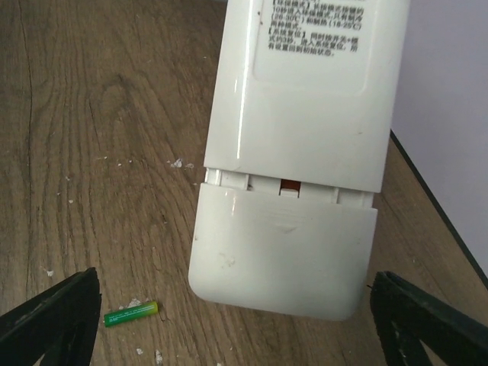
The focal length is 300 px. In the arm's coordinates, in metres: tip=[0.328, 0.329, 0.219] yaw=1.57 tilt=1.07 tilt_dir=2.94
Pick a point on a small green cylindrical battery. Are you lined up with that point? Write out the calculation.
Small green cylindrical battery: at (146, 309)
Where the gripper would land, going straight down: (247, 290)
Offset right in the image ≈ -0.021 m
Offset up in the image ≈ 0.027 m, after correcting for the viewing angle (in raw pixels, the point is below the landing spot)
Image right, in the arm's axes = (cos(yaw), sin(yaw)) = (cos(1.57), sin(1.57)) = (0.001, 1.000)
Image up, in the arm's axes = (-sin(yaw), cos(yaw)) = (-1.000, 0.001)
Move = offset right × image right + offset up × image up = -0.021 × (0.001, 1.000) + 0.027 × (-1.000, 0.001) = (-0.027, -0.021) m
Goal = tip + move = (0.328, 0.329) + (-0.027, -0.021) = (0.301, 0.308) m
Length of the move = √((-0.027)² + (-0.021)²) = 0.034 m
Lined up (within 0.02 m)? 0.034 ≥ 0.02, so no
